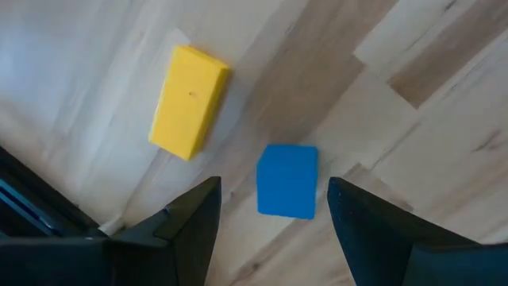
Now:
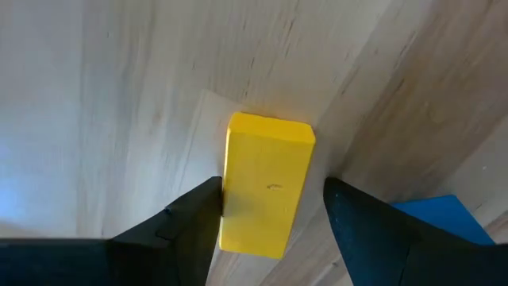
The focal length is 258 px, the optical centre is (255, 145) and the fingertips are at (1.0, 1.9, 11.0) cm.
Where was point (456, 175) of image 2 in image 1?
[317, 132]
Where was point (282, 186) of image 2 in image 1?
[200, 96]
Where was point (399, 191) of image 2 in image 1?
[279, 135]
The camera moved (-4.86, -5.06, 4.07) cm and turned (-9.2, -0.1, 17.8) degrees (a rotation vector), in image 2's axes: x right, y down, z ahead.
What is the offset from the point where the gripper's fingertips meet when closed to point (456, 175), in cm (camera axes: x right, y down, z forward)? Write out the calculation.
In image 1: (317, 132)
Lens distortion: small
With the camera's turn undone = (317, 132) rotated by (9.2, 0.1, -17.8) degrees = (306, 71)
Shift in x = 306 - 456 = -150 px
Pixels from centre = 306 - 255 = 51 px
Depth = (focal length · move right - pixels from centre · move ahead) / shift = (258 · (-4.86) - 51 · 4.07) / (-150) = (-1253.88 - 207.57) / (-150) = -1461.45 / (-150) = 9.7 cm
Right of the camera = (x - centre x) · depth / focal length = (456 - 255) · 9.7 / 258 = 7.6 cm
Down from the camera = (y - centre y) · depth / focal length = (175 - 145) · 9.7 / 258 = 1.1 cm
Offset = (right, down, depth) - fingertips = (7.6, 1.1, 9.7) - (1.0, 1.9, 11.0) = (6.6, -0.8, -1.3) cm
Between the fingers? no
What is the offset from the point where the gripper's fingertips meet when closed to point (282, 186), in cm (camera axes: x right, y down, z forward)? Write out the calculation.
In image 1: (200, 96)
Lens distortion: small
With the camera's turn undone = (200, 96) rotated by (9.2, 0.1, -17.8) degrees = (179, 72)
Shift in y = 72 - 186 = -114 px
Pixels from centre = 72 - 145 = -73 px
Depth = (focal length · move down - pixels from centre · move ahead) / shift = (258 · (-5.06) - (-73) · 4.07) / (-114) = (-1305.48 - (-297.11)) / (-114) = -1008.37 / (-114) = 8.8 cm
Right of the camera = (x - centre x) · depth / focal length = (282 - 255) · 8.8 / 258 = 0.9 cm
Down from the camera = (y - centre y) · depth / focal length = (186 - 145) · 8.8 / 258 = 1.4 cm
Offset = (right, down, depth) - fingertips = (0.9, 1.4, 8.8) - (1.0, 1.9, 11.0) = (-0.1, -0.5, -2.2) cm
Between the fingers? maybe
